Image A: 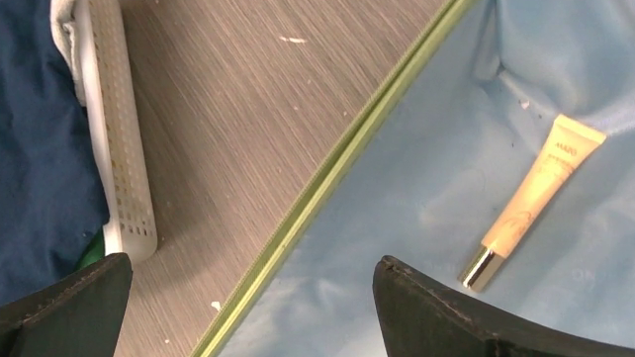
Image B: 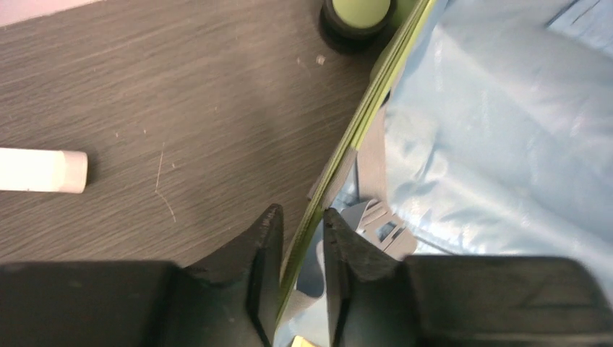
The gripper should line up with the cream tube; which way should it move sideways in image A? Right.
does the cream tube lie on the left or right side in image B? Left.
